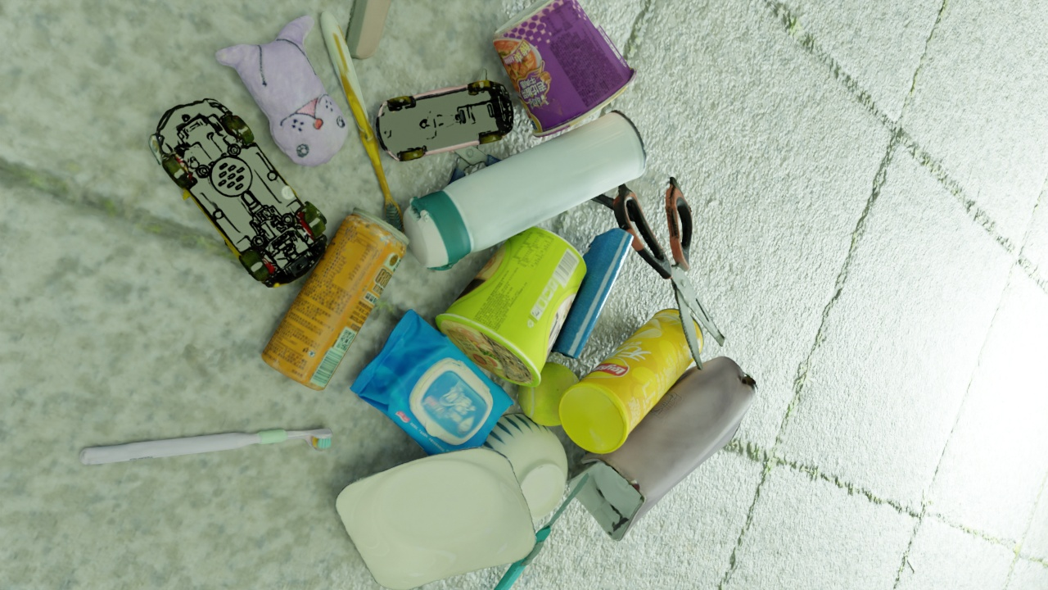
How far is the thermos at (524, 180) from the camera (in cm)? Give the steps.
Edge pixels: (410, 242), (642, 139)
Physical size across the view ≈ 22.7 cm
Size in pixels = √((642 − 410)² + (242 − 139)²) = 254 px
Focal length ≈ 750 px
Distance = focal length × physical size ÷ size in pixels = 750 × 22.7 ÷ 254 = 67.0 cm
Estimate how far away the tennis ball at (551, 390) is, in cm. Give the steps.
Edge pixels: (559, 363), (534, 422)
Physical size across the view ≈ 6.5 cm
Size in pixels = √((559 − 534)² + (422 − 363)²) = 64 px
Distance = focal length × physical size ÷ size in pixels = 750 × 6.5 ÷ 64 = 76.2 cm
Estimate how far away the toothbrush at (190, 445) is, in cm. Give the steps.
Edge pixels: (80, 453), (332, 437)
Physical size across the view ≈ 20.3 cm
Size in pixels = √((332 − 80)² + (453 − 437)²) = 253 px
Distance = focal length × physical size ÷ size in pixels = 750 × 20.3 ÷ 253 = 60.2 cm
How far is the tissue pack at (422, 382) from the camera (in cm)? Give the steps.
Edge pixels: (379, 352), (485, 441)
Physical size across the view ≈ 12.8 cm
Size in pixels = √((485 − 379)² + (441 − 352)²) = 138 px
Distance = focal length × physical size ÷ size in pixels = 750 × 12.8 ÷ 138 = 69.6 cm
